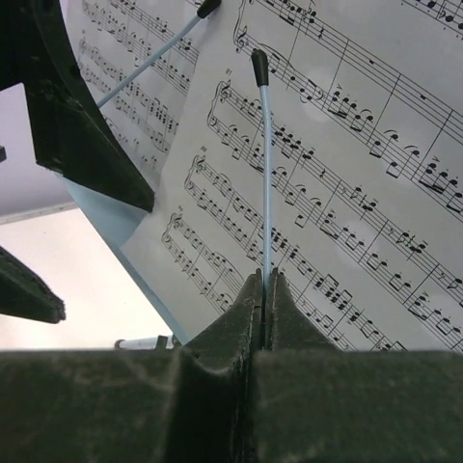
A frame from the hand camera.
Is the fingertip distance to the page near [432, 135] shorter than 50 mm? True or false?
False.
